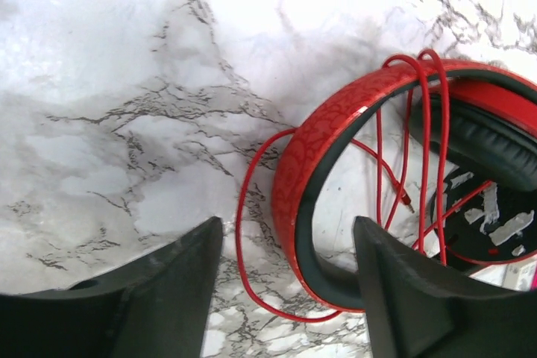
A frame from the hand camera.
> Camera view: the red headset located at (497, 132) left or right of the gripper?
Right
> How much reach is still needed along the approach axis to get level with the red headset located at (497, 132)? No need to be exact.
~4 cm
